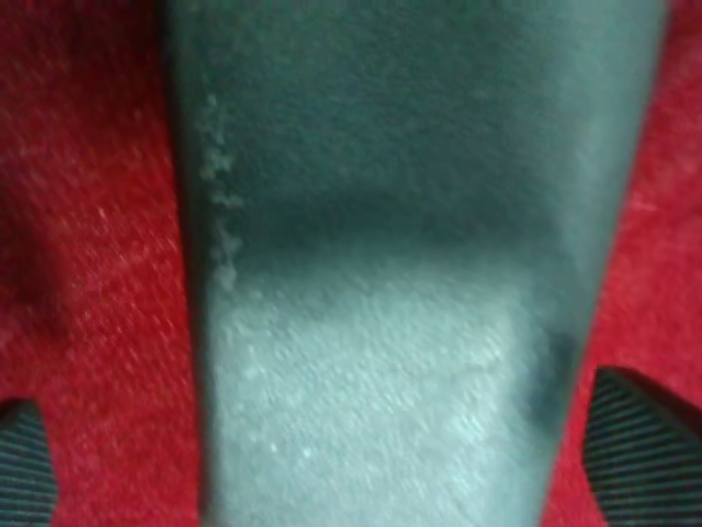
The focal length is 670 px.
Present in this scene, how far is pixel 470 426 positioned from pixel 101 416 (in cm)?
8.0

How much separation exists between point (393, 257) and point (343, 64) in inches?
1.21

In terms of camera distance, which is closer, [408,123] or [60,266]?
[408,123]

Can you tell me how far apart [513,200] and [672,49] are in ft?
0.200

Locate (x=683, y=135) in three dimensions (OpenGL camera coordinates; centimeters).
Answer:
(7.0, 3.1, -14.7)

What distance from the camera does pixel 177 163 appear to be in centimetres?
10.0

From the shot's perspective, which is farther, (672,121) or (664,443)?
(672,121)

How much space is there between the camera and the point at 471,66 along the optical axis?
0.094 metres

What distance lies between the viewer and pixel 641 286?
16.4 centimetres

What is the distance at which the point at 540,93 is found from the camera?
0.318ft

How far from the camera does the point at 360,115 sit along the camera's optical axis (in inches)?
3.78

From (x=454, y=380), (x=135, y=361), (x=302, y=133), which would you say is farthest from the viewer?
(x=135, y=361)

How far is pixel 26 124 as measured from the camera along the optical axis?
0.115 metres

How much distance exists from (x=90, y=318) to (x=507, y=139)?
8.8 centimetres

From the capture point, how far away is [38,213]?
0.405 ft

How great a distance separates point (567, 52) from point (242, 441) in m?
0.083

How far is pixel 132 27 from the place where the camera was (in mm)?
112

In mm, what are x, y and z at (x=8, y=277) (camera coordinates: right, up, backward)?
(-66, 0, -128)

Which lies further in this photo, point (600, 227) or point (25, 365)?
point (25, 365)

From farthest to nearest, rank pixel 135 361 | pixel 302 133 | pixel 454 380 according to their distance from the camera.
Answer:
pixel 135 361
pixel 454 380
pixel 302 133

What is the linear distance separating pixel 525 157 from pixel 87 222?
80 mm

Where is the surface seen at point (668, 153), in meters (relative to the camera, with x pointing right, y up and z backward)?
(0.068, 0.027, -0.148)

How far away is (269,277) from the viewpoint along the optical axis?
4.20 inches
